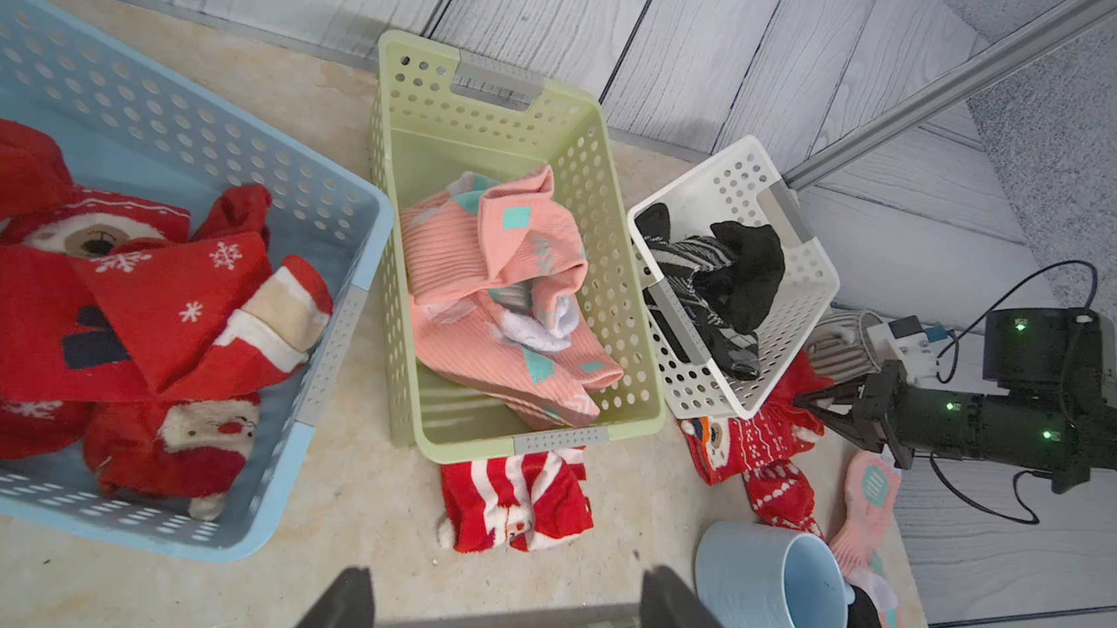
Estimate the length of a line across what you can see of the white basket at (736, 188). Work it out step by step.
True size ≈ 24.5 cm
Edges: (664, 187), (777, 381)
Size in the image = √((777 − 664)² + (381 − 187)²) = 225 px
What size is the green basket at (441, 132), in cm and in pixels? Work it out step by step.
True size ≈ 28.9 cm
Edges: (482, 57), (532, 451)
Size in the image = √((532 − 482)² + (451 − 57)²) = 397 px
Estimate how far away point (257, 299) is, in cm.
26.2
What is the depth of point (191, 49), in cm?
34.1
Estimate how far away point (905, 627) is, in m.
0.566
